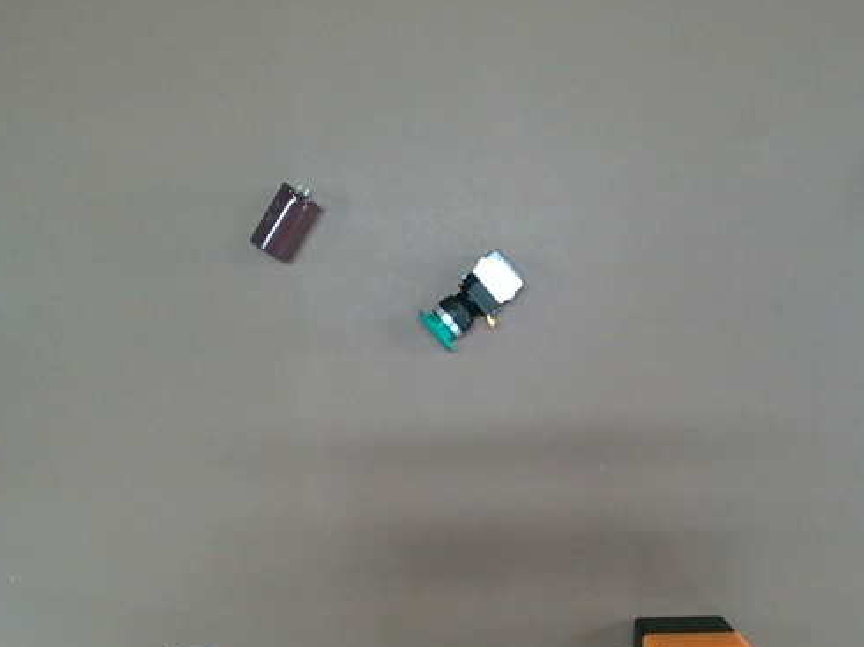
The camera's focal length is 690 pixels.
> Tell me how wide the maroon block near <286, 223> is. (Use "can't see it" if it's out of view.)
3.4 centimeters.
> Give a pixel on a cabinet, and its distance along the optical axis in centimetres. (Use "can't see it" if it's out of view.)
can't see it
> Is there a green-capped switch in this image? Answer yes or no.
Yes.
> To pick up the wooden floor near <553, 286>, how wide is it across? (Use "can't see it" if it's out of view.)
can't see it
